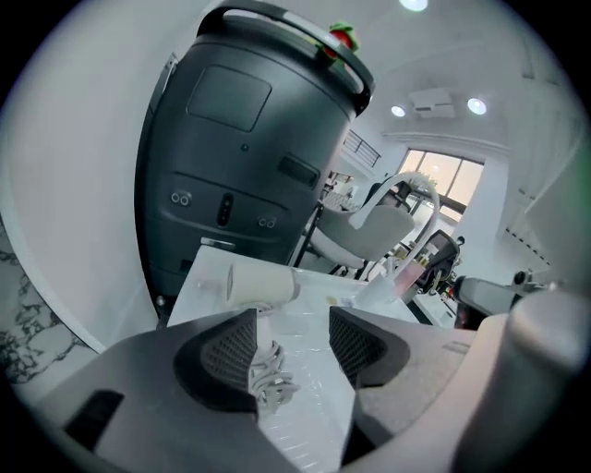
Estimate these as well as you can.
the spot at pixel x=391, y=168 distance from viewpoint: 509.5 centimeters
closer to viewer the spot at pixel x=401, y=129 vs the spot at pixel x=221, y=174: the spot at pixel x=221, y=174
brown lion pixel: brown lion not found
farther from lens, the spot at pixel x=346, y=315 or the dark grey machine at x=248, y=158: the dark grey machine at x=248, y=158
